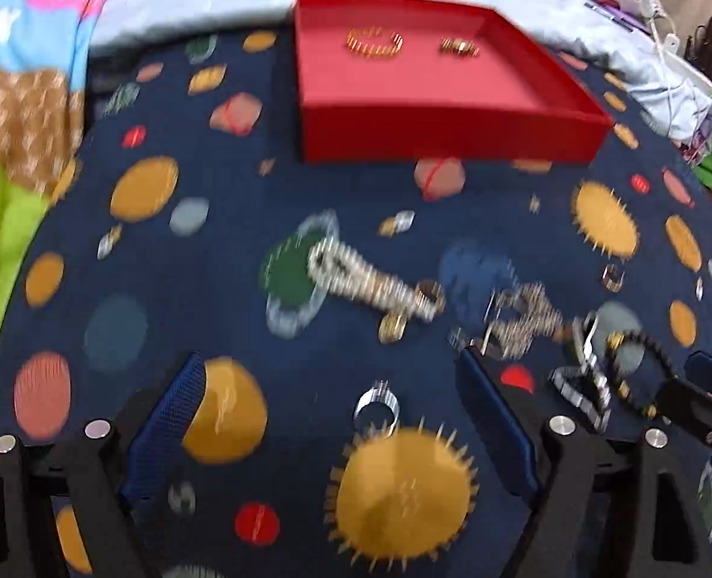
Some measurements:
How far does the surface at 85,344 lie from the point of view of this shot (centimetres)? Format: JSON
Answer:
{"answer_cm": 16.1}
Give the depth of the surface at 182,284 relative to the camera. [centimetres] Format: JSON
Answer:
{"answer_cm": 18.4}
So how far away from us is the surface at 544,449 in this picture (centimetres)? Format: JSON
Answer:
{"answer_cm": 7.3}
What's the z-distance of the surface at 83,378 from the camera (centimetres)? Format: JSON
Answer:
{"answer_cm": 15.2}
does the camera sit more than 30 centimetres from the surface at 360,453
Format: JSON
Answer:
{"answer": false}
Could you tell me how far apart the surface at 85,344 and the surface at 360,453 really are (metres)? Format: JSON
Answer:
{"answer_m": 0.155}
